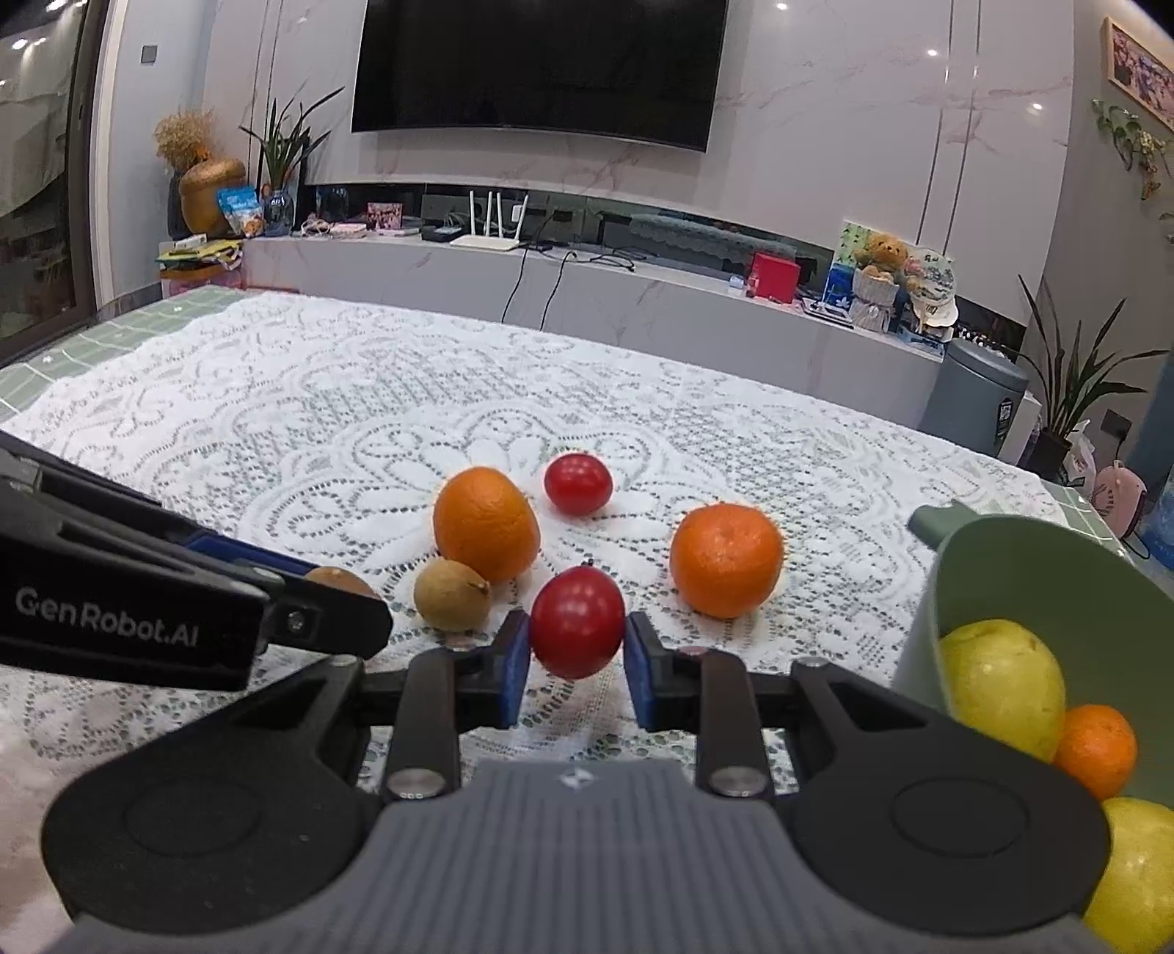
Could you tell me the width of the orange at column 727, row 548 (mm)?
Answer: 45 mm.
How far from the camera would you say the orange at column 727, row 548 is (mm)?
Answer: 203 mm.
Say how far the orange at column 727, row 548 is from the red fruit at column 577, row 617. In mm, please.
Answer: 85 mm.
